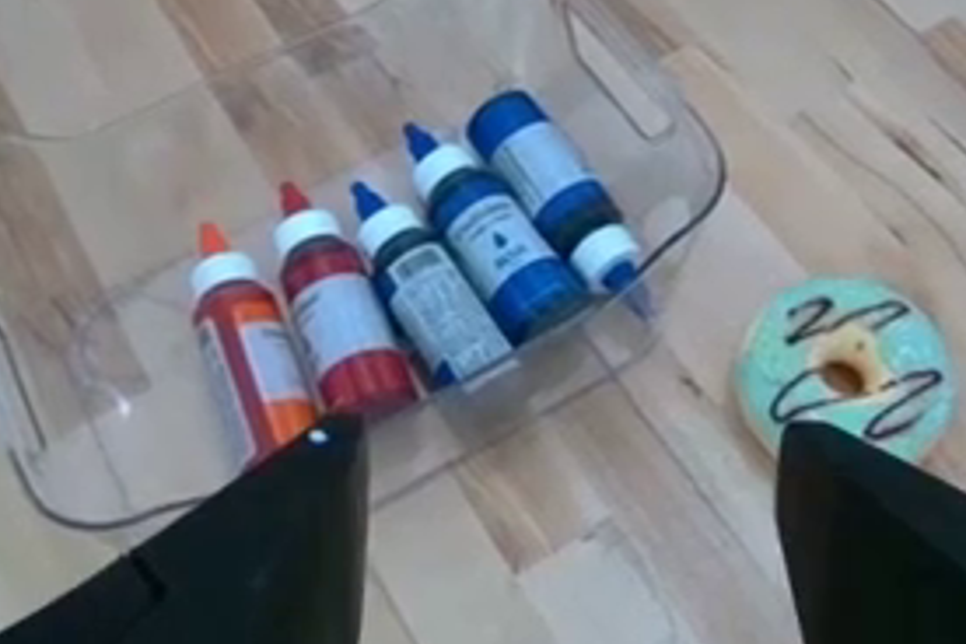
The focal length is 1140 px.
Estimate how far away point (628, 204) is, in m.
0.486
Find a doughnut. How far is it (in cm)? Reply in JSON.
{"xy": [845, 365], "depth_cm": 43.8}
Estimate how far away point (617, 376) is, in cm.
47.2
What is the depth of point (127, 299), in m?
0.502
